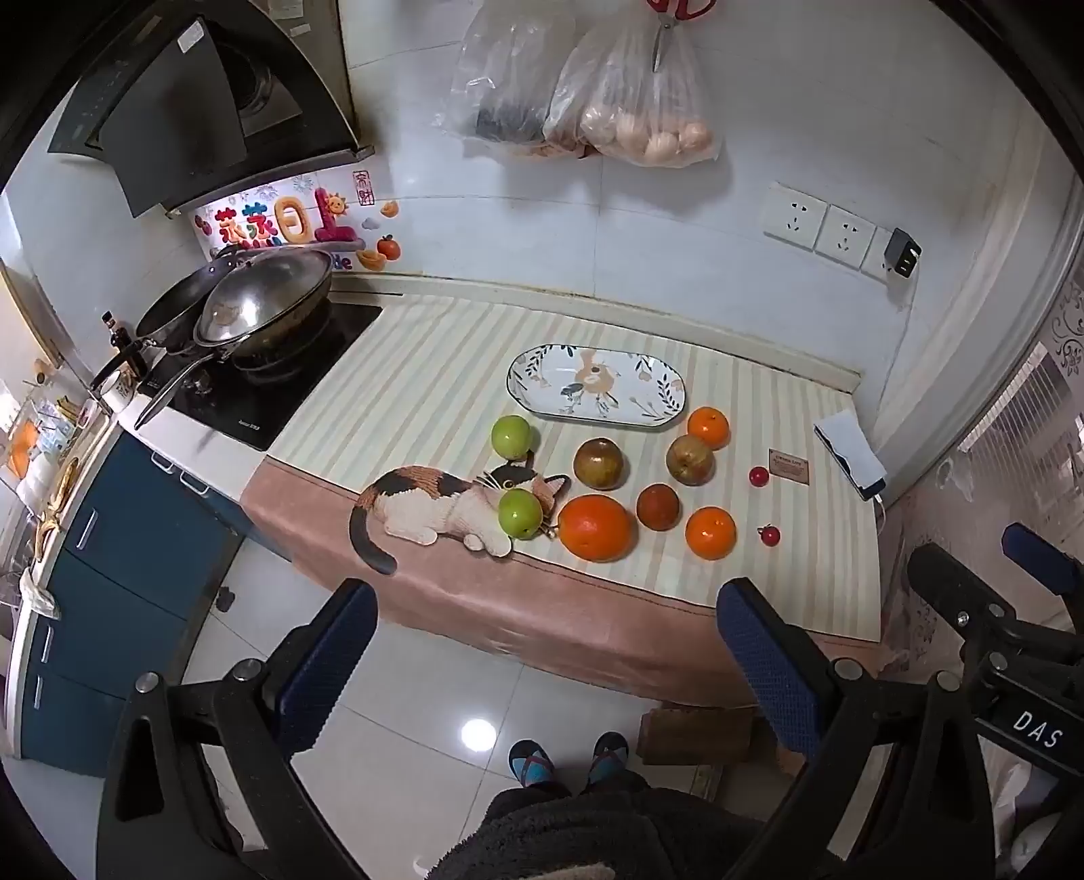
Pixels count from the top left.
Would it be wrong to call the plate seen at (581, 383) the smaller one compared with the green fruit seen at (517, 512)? Yes
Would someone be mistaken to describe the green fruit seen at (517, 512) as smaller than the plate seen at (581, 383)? No
